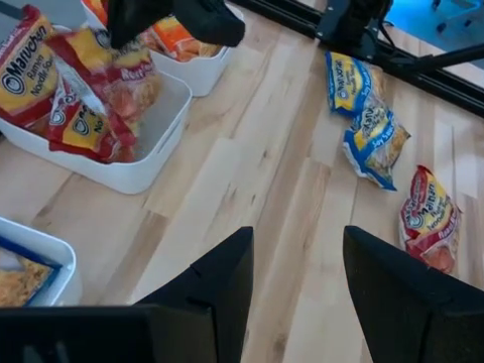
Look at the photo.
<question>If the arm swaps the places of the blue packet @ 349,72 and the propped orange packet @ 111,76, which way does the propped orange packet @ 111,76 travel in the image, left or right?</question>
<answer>right</answer>
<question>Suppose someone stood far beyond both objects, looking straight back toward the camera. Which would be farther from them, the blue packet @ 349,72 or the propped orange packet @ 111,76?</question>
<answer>the propped orange packet</answer>
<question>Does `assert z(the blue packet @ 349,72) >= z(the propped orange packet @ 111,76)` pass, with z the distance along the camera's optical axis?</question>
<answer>yes</answer>
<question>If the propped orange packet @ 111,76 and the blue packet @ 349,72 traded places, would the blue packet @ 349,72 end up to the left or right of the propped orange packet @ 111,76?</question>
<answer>left</answer>
